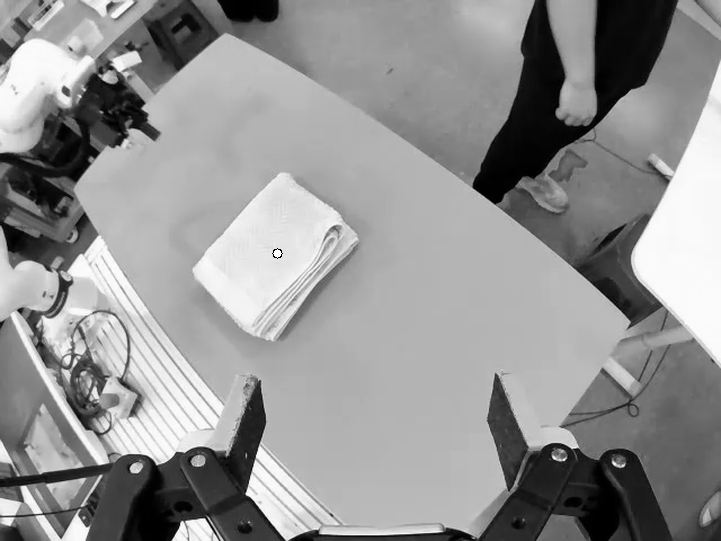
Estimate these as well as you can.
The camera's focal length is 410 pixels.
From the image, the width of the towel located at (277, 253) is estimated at 25.2 cm.
